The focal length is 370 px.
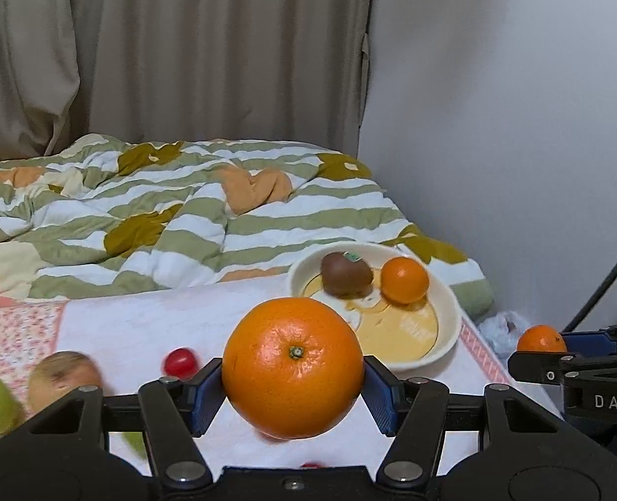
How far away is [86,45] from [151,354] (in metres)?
1.252

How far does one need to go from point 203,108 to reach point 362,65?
643 millimetres

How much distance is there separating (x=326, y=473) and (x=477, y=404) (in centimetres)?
5.6

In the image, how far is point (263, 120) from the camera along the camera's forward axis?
1478mm

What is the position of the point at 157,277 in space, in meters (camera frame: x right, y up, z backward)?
(-0.275, -0.046, -0.637)

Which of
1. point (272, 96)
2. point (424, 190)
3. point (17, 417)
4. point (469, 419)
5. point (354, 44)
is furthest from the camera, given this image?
point (272, 96)

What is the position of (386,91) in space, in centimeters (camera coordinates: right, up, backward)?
(28.7, 58.5, -124.5)

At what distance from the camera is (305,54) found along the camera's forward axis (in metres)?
1.352

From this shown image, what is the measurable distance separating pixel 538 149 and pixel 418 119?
472 mm

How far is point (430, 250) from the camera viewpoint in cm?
69.8

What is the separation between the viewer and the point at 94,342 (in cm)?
32.8

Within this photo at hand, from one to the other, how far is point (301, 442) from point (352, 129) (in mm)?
1379

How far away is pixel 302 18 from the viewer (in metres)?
1.251

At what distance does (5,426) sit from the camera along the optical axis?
0.685 ft

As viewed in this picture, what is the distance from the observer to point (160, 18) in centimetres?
107.6

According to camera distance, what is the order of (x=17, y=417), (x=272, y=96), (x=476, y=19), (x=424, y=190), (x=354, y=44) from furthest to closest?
1. (x=272, y=96)
2. (x=354, y=44)
3. (x=424, y=190)
4. (x=476, y=19)
5. (x=17, y=417)

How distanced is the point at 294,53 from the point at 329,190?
69.9 centimetres

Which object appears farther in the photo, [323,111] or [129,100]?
[323,111]

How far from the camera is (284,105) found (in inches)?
58.15

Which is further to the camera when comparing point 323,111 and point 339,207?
point 323,111

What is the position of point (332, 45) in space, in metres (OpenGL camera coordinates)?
(0.104, 0.833, -1.334)

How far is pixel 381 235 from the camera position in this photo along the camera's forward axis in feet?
2.940

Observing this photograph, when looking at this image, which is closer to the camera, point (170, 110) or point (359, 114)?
point (170, 110)
